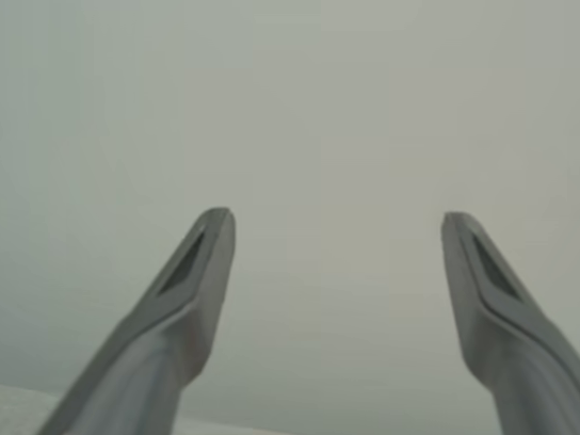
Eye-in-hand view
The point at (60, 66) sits 0.560 metres from the camera.
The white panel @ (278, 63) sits 0.515 metres from the camera.
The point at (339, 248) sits 0.556 metres from the camera.
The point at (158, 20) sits 0.525 metres from the camera.
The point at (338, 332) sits 0.580 metres from the camera.
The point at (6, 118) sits 0.589 metres from the camera.
